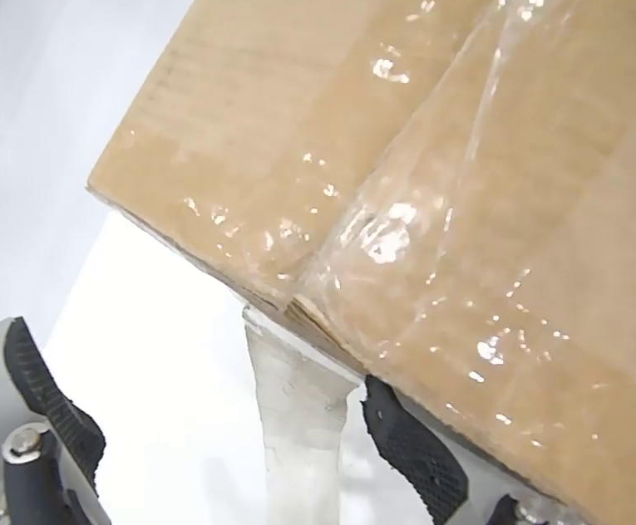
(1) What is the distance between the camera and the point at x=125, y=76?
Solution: 138.1 centimeters
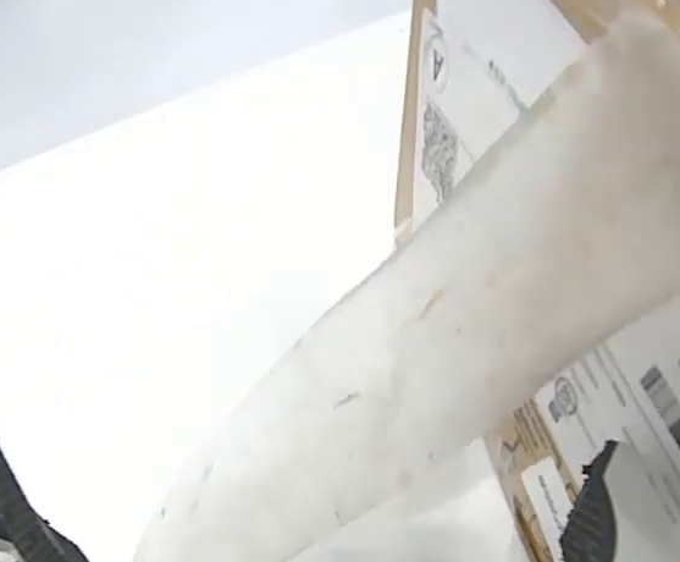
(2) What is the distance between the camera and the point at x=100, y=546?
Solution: 19.5 centimeters
